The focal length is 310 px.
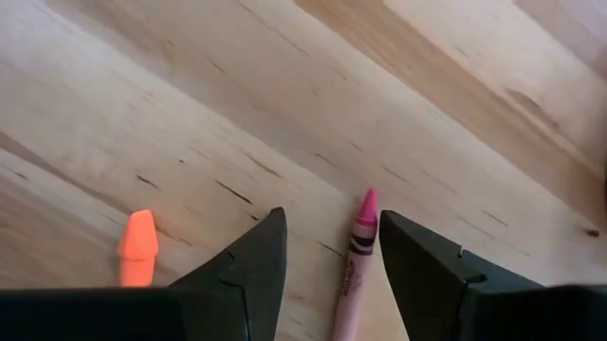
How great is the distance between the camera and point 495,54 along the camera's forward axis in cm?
10.8

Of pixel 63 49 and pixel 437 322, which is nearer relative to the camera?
pixel 437 322

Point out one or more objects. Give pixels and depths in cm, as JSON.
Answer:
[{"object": "pink crayon", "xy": [353, 260], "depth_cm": 11.4}]

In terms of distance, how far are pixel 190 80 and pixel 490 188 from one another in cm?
11.6

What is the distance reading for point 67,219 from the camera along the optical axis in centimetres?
10.3

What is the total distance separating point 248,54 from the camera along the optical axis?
10.0 centimetres

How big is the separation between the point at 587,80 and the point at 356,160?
0.092 m

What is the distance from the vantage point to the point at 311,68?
0.336 ft

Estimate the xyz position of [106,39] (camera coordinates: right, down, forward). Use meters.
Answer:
(-0.063, -0.041, 0.094)

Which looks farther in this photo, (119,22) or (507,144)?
(507,144)

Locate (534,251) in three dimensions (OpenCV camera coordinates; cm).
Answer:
(9.2, 3.3, 12.5)

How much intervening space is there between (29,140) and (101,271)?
4.9cm

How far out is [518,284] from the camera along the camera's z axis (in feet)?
0.193

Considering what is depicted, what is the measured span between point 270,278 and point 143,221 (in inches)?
2.16

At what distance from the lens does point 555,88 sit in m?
0.112

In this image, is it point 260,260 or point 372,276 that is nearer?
point 260,260

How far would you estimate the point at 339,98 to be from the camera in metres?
0.105

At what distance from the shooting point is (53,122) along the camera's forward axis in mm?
97
